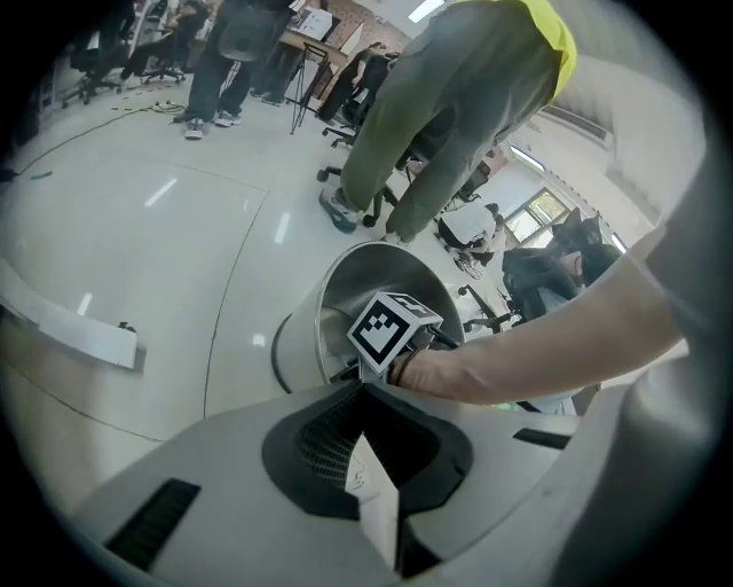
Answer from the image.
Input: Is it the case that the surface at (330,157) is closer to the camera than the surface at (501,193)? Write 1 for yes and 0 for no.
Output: 1
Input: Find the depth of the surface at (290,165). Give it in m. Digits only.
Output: 0.798
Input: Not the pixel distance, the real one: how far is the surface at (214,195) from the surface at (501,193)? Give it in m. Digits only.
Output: 6.176
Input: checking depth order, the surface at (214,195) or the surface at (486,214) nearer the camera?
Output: surface at (214,195)
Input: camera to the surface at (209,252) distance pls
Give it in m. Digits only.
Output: 0.363
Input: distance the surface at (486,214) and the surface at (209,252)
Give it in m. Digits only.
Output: 2.049
